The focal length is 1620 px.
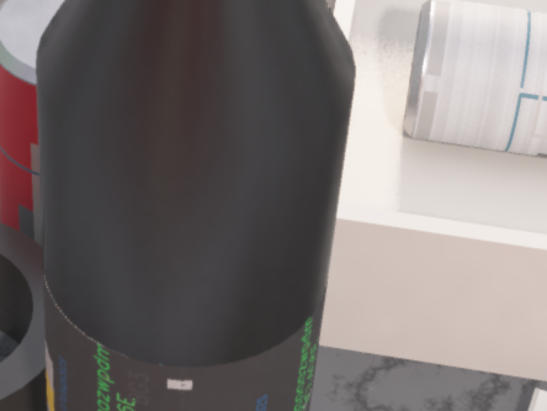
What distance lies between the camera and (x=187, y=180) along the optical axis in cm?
41.5

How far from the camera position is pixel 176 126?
41.0cm

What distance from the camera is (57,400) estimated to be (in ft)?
1.682

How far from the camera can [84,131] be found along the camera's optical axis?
418 mm

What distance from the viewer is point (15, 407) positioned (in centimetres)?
59.7

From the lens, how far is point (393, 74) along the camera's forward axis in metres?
0.810

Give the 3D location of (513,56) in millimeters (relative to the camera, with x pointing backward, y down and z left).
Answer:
(-729, -67, -107)

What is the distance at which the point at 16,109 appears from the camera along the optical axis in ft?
2.106

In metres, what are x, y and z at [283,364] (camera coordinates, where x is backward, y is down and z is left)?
(-0.485, 0.048, -0.003)

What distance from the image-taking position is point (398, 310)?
0.661 metres
